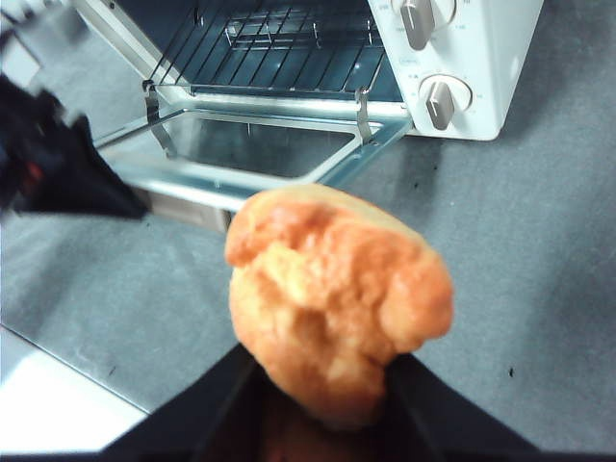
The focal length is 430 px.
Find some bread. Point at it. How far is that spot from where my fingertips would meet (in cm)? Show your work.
Where the fingertips would meet: pixel (319, 333), depth: about 12.3 cm
Bread: pixel (337, 298), depth: about 8.6 cm
Ahead = object depth - fingertip depth = 8.6 - 12.3 = -3.7 cm
Right of the fingertips: about 0.3 cm
Down from the fingertips: about -1.6 cm
Distance = sqrt(ahead^2 + right^2 + down^2) = sqrt((-3.7)^2 + 0.3^2 + (-1.6)^2) = 4.0 cm
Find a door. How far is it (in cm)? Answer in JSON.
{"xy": [241, 159], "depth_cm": 47.6}
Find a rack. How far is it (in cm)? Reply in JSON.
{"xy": [280, 52], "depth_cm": 49.5}
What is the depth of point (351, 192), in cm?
39.9
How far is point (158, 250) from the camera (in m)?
0.465
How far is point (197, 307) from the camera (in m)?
0.410
